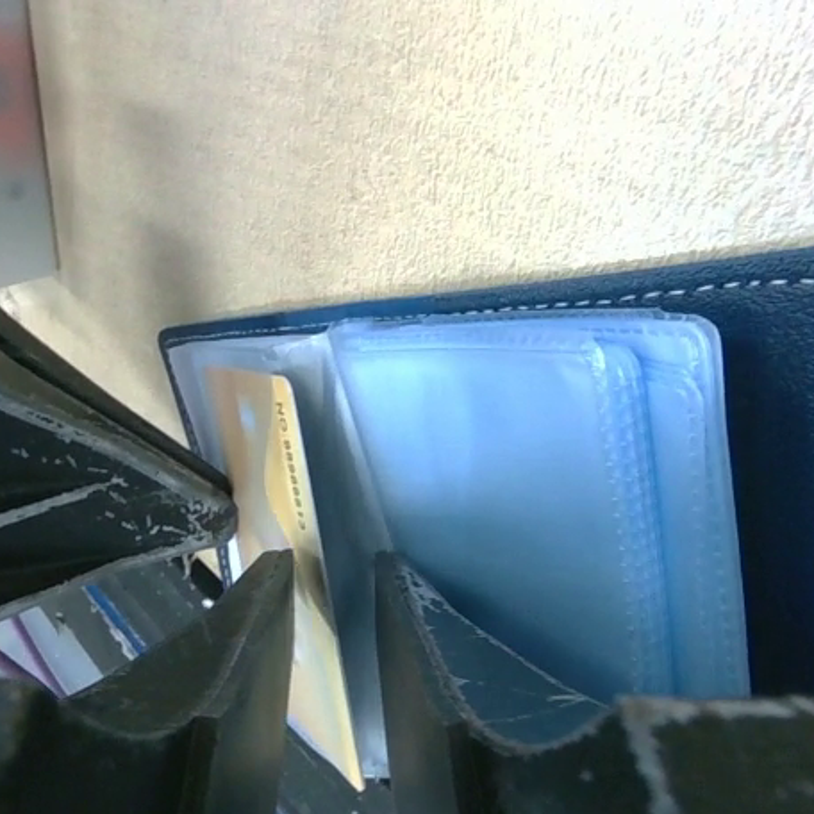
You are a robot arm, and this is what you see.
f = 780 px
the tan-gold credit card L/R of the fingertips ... left
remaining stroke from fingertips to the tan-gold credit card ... 0.03 metres
